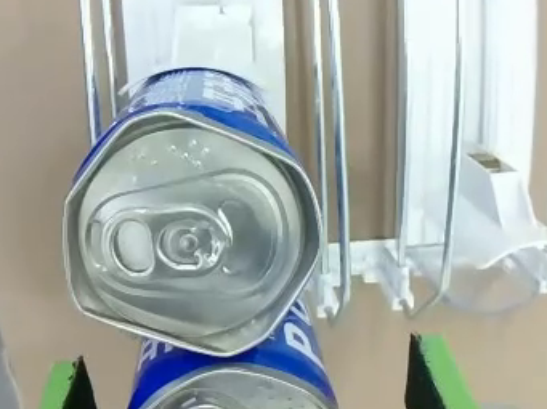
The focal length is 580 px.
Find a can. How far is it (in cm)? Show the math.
Position in the image: (194, 215)
Endpoints: (83, 165), (318, 255)
Span in pixels = √((318 - 83)² + (255 - 165)²) = 252 px
Actual span ≈ 4.9 cm
Depth = focal length · actual span / span in pixels = 580 · 4.9 / 252 = 11.3 cm
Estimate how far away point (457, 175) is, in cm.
24.7
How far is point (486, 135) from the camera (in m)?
0.246
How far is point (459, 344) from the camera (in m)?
0.288
